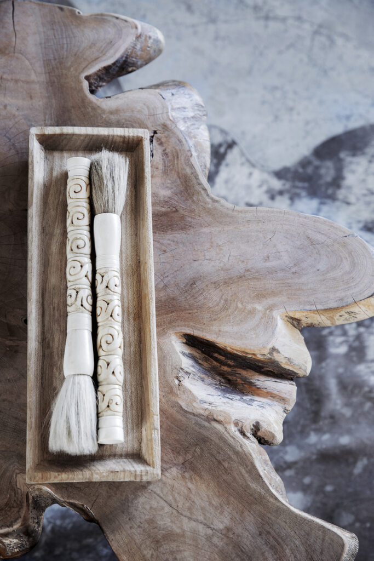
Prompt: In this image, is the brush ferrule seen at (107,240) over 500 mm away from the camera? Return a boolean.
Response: true

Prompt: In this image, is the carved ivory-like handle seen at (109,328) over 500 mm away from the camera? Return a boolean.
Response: true

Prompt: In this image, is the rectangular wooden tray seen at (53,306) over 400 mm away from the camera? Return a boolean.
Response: true

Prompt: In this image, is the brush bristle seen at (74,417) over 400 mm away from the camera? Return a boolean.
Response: true

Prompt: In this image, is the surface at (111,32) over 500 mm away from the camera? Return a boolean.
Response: true

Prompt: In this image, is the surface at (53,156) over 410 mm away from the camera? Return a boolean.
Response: true

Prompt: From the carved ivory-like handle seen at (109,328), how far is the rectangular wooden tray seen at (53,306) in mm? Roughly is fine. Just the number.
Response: 68

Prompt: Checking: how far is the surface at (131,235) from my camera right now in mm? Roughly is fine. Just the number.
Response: 788

